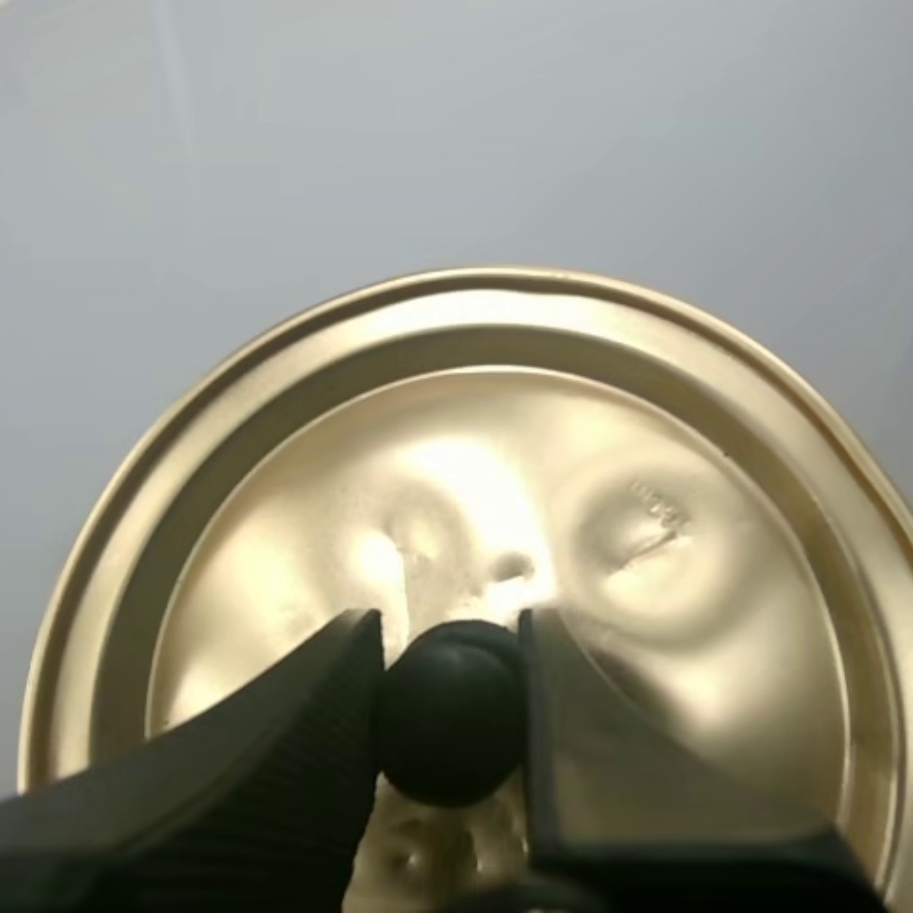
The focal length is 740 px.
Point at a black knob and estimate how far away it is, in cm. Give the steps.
Pixel: (451, 702)
Edges: (449, 622), (449, 805)
Size in pixels = 805 - 622 = 183 px
True size ~ 2.7 cm
Distance = focal length * true size / size in pixels = 740 * 2.7 / 183 = 10.9 cm
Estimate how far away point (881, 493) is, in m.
0.126
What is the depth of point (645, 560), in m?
0.137
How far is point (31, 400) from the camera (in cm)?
37.2
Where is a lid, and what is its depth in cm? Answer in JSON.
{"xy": [493, 446], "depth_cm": 14.5}
